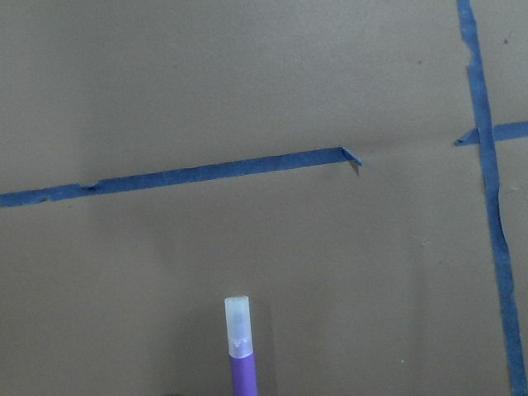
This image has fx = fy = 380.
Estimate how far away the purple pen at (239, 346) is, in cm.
24.8
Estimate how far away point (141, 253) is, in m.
0.262
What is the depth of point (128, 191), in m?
0.264
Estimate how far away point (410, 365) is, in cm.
24.6
